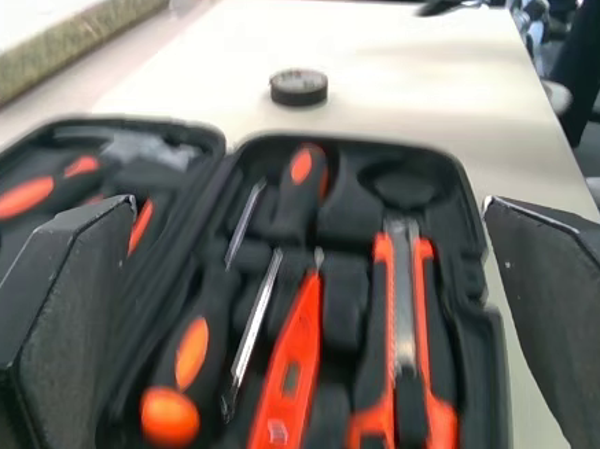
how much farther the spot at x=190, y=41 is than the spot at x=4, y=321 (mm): 556
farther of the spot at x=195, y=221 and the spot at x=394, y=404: spot at x=195, y=221
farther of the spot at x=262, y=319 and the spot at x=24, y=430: spot at x=262, y=319
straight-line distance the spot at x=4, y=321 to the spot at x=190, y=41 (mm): 608
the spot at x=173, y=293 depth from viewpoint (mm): 244
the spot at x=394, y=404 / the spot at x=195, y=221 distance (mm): 133
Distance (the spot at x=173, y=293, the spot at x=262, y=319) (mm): 42
